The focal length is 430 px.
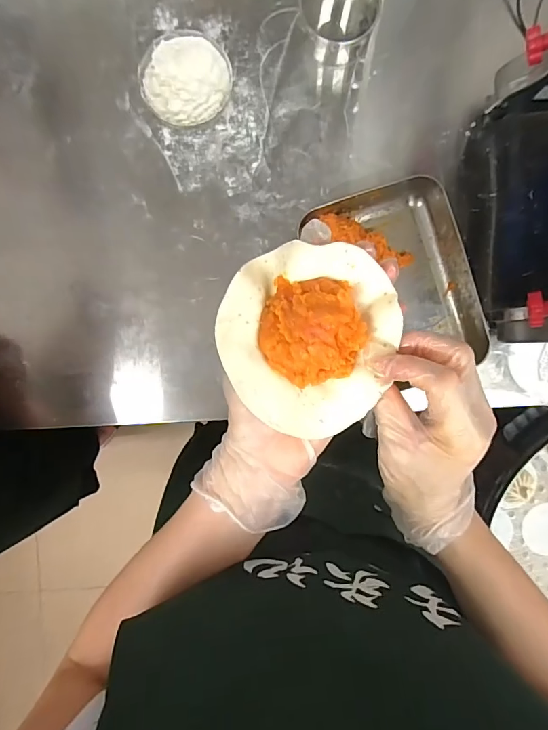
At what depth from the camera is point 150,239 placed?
57.6cm

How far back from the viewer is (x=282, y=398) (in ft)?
0.914

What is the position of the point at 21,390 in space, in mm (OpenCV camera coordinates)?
(-338, 34, 579)

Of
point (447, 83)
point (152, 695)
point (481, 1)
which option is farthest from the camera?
point (447, 83)

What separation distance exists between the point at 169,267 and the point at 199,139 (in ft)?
0.573

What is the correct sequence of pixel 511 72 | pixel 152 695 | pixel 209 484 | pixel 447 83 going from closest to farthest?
pixel 152 695 → pixel 209 484 → pixel 511 72 → pixel 447 83

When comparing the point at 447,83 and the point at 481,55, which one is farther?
the point at 447,83

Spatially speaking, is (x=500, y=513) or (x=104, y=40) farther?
(x=500, y=513)

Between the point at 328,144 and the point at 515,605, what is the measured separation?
21.57 inches

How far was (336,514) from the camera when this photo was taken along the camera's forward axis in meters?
0.536

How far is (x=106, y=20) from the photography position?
56.0cm

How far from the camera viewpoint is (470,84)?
760 millimetres

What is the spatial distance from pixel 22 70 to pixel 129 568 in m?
0.629

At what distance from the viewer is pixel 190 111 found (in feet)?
1.771

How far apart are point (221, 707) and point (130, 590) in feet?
0.424

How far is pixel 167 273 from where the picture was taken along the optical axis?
57.5 centimetres

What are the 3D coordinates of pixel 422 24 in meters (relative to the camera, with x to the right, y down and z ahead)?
(0.263, -0.606, 0.767)

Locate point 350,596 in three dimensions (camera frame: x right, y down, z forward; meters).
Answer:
(0.049, 0.149, 0.277)

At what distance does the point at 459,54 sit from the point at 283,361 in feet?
2.575

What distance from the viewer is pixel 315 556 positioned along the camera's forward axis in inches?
12.62

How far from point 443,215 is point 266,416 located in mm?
423

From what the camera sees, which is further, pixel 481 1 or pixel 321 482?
pixel 481 1

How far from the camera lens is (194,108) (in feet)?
1.778
